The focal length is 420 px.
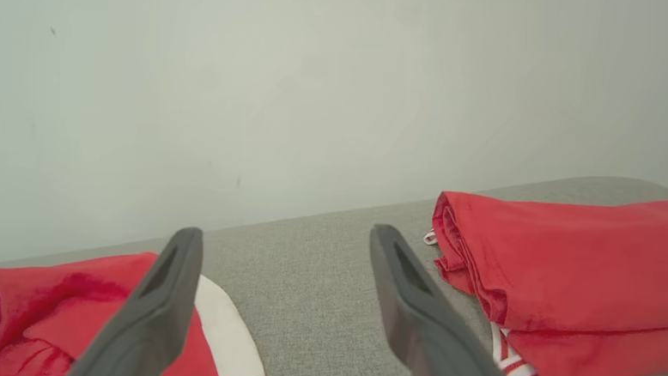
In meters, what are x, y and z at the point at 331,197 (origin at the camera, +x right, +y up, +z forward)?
(-0.004, -0.014, 0.619)

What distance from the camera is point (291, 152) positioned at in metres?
0.59

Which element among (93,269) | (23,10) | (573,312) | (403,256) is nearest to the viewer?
(403,256)

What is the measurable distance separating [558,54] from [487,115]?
0.11 metres

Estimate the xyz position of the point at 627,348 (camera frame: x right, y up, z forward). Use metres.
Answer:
(0.154, -0.085, 0.223)

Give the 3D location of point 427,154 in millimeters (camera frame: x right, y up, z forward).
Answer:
(127, 46, 602)

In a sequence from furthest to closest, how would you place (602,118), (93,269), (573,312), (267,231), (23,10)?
(602,118) → (23,10) → (267,231) → (93,269) → (573,312)

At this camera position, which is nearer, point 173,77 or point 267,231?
point 267,231

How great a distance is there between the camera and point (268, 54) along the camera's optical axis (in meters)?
0.55

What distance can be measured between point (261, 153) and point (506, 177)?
1.134ft

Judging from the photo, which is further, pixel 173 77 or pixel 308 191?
pixel 308 191

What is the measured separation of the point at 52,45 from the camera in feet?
1.76

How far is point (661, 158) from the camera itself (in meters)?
0.61

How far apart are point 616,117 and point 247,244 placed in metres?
0.52

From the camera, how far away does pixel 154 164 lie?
59.2 cm

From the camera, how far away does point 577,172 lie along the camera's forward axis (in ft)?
2.02

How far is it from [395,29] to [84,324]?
0.47 metres

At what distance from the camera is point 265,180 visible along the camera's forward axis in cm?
60.6

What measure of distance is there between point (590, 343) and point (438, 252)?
13.7cm

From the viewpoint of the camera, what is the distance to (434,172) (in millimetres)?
610

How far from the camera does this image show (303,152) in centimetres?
59.4

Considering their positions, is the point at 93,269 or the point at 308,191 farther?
the point at 308,191

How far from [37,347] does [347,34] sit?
1.539 feet
